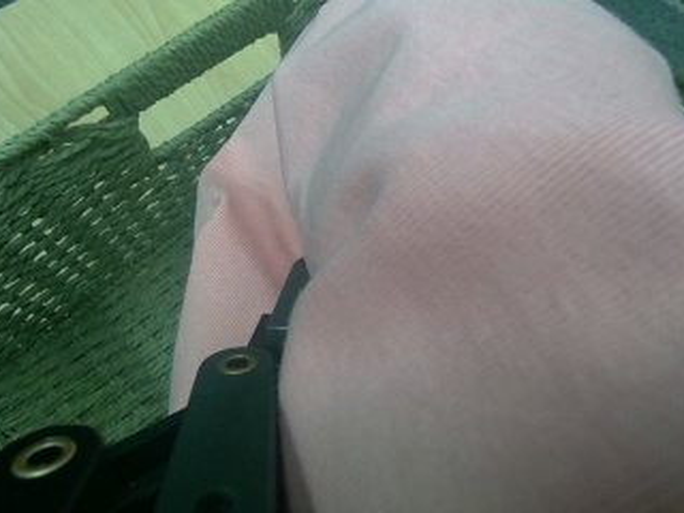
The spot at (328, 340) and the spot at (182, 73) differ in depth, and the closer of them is the spot at (328, 340).
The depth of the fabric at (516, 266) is 6 cm.
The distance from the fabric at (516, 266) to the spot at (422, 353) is 2 cm.
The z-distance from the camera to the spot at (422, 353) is 7 cm.
